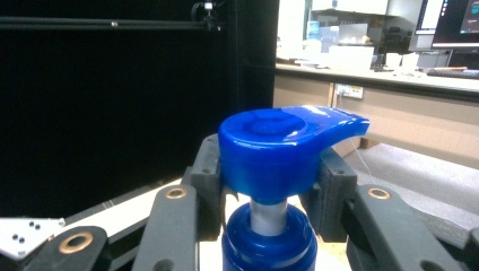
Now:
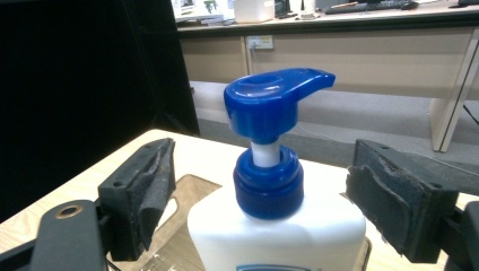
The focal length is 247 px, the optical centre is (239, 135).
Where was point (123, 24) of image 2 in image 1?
[231, 54]
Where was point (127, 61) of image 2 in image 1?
[224, 84]
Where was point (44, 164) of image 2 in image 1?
[140, 155]
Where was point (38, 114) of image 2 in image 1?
[149, 114]
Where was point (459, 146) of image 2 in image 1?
out of view
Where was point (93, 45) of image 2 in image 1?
[202, 67]
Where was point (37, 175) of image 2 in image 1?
[133, 163]
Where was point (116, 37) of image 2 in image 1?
[222, 64]
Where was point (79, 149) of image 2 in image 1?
[167, 150]
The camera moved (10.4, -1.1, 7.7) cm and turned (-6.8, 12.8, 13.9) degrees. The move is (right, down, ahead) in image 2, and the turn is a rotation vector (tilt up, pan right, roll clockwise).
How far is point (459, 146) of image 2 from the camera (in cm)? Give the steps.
Match in image 1: out of view, so can't triangulate
Depth by eye ~ 137.8 cm
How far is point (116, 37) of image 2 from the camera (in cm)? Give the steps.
Match in image 1: (222, 64)
Lens distortion: small
Without the rotation = (222, 64) rotated by (6.8, -12.8, -13.9) degrees = (141, 41)
Parallax in x = 141 - 116 = 25 px
Pixels from centre = 141 - 239 = -98 px
Depth = (focal length * move right - pixels from centre * move ahead) / parallax = (247 * 10.4 - (-98) * 7.7) / 25 = (2568.8 - (-754.6)) / 25 = 3323.4 / 25 = 132.9 cm
